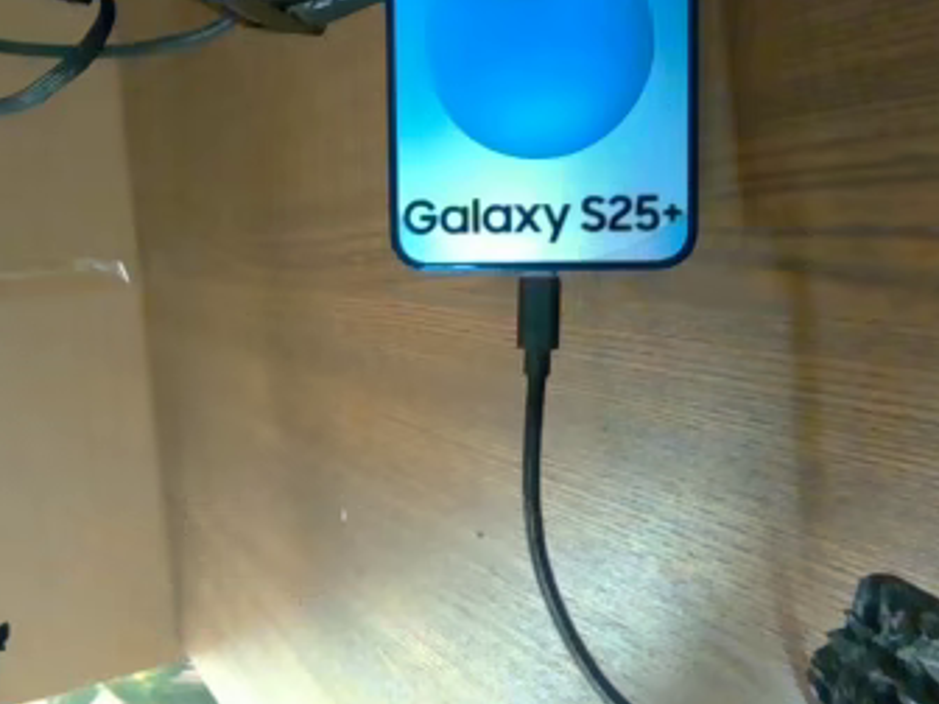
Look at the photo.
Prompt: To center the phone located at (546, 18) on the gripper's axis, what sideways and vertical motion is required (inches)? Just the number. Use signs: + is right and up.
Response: (1.2, 1.5)

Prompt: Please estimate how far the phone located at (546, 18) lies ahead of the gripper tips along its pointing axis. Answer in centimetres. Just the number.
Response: 15.7

